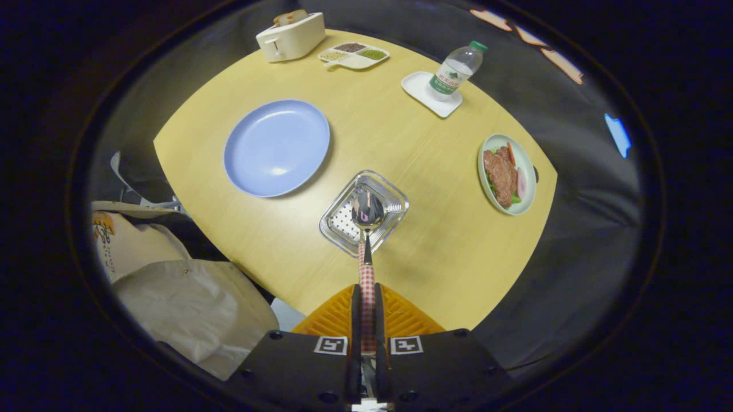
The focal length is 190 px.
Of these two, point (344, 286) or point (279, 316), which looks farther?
point (279, 316)

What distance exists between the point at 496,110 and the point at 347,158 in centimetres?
45.4

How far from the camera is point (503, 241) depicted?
35.2cm

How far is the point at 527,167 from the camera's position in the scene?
34.3cm

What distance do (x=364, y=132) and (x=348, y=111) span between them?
0.066m

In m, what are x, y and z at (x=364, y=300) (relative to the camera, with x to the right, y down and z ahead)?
(-0.004, 0.074, 0.125)

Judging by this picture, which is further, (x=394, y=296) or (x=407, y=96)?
(x=407, y=96)

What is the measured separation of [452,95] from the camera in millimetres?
338

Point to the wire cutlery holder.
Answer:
(395, 199)

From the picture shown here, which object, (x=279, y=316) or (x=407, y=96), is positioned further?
(x=279, y=316)

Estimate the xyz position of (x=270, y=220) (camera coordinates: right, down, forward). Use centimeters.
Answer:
(-18.8, 1.5, 31.5)

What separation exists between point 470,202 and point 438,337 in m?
0.343

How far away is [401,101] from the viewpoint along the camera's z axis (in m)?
0.333

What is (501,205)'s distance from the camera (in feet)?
1.106

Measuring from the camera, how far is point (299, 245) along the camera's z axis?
319 millimetres

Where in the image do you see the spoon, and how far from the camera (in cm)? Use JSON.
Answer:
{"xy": [366, 228], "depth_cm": 21.8}

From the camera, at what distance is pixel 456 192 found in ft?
1.128

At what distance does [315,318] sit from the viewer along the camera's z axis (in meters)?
0.091

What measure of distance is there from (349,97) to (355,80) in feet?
0.225
